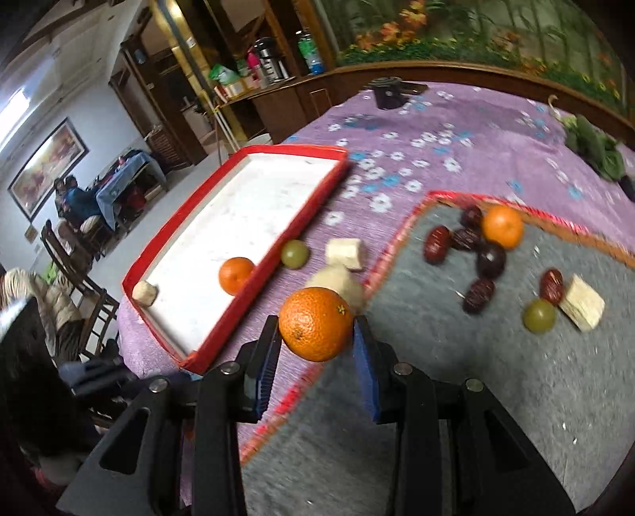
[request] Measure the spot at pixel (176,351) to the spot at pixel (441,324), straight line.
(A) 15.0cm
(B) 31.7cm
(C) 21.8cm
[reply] C
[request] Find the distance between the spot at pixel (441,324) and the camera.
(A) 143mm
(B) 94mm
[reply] A
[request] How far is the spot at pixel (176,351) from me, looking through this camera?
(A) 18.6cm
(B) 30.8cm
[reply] A
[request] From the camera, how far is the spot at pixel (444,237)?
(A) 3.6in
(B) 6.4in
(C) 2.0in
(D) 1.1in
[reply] B
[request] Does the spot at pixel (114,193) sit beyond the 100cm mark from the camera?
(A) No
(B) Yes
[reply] B
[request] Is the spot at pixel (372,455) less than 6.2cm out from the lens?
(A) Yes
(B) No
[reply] B
